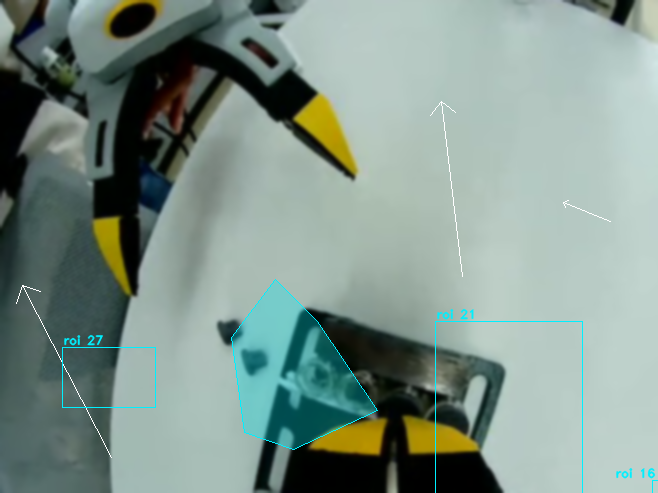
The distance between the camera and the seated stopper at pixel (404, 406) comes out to 12.0 centimeters.
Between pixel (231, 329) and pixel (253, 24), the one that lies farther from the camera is pixel (231, 329).
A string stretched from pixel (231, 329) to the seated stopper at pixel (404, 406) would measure 13.9 centimeters.
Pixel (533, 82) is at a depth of 22.6 centimeters.
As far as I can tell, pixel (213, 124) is 30.6 centimeters from the camera.
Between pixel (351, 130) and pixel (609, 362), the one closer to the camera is pixel (609, 362).
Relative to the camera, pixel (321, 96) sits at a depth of 15.7 centimeters.
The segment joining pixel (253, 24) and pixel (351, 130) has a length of 13.0 centimeters.
